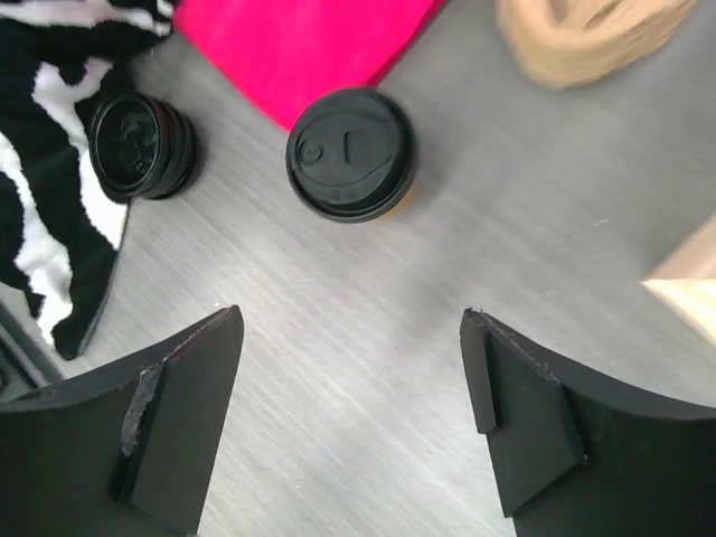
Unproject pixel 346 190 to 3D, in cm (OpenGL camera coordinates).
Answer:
(-0.8, 4.8, -27.1)

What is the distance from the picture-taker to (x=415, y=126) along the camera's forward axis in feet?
1.21

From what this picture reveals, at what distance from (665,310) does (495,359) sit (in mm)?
269

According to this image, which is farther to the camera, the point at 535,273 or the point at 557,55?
the point at 535,273

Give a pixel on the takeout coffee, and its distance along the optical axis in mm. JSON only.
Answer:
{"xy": [350, 153], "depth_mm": 272}

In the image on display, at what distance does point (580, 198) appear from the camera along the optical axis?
332 mm

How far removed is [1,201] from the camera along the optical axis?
36.2 cm

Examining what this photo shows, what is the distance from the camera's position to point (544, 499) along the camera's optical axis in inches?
3.44

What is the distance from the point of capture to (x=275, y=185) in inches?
15.66

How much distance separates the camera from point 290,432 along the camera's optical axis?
0.38 m

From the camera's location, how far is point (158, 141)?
0.36 m

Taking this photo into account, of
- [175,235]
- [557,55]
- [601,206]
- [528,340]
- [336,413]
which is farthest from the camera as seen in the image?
[175,235]

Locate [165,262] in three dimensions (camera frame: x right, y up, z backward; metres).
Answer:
(-0.189, 0.006, -0.424)

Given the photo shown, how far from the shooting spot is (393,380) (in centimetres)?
36.3

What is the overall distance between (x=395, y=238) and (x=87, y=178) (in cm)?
29.5

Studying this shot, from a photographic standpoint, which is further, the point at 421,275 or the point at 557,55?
the point at 421,275

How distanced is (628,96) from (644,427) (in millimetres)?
350

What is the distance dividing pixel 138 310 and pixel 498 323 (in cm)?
39.8
